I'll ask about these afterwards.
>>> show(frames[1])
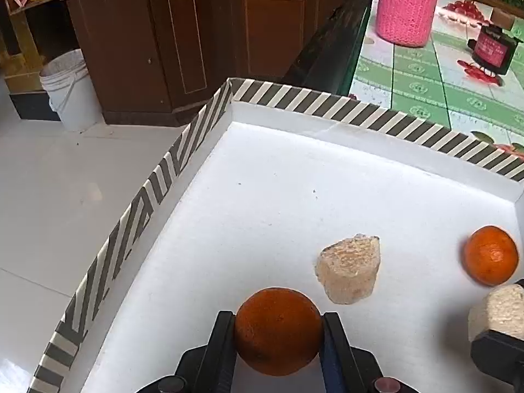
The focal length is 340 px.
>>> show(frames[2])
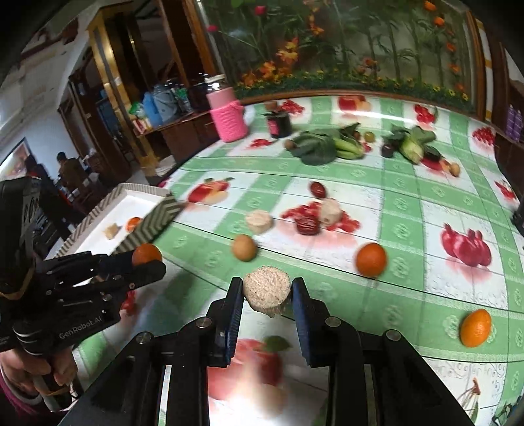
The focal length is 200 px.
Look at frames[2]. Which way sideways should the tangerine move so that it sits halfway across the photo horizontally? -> Left.
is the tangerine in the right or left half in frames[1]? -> Right.
